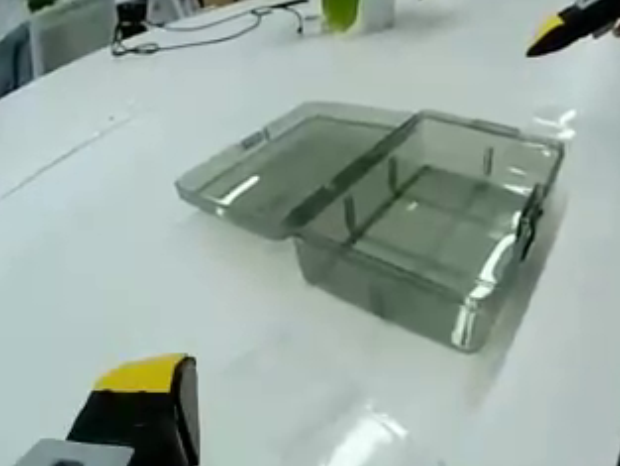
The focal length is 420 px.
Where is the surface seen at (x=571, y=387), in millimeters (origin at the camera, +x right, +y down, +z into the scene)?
(120, 81, 165)

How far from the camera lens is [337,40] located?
0.672 metres

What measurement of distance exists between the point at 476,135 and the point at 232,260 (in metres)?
0.196

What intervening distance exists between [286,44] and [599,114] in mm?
529

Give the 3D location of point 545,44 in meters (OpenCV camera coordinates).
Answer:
(0.208, -0.171, 0.307)

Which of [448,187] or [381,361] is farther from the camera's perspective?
[448,187]

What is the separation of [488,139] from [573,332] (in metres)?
0.156

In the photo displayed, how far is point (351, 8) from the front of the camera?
638mm

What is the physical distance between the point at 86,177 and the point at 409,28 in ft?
2.051

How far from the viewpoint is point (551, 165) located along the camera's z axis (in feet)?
0.810

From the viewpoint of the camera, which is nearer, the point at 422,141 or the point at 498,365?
the point at 498,365

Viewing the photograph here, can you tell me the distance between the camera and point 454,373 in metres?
0.189

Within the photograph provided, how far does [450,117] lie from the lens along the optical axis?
11.68 inches

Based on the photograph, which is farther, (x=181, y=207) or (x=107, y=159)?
(x=107, y=159)

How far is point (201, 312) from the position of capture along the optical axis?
0.246m

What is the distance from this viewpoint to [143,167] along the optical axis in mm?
396

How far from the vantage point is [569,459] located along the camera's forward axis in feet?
0.457
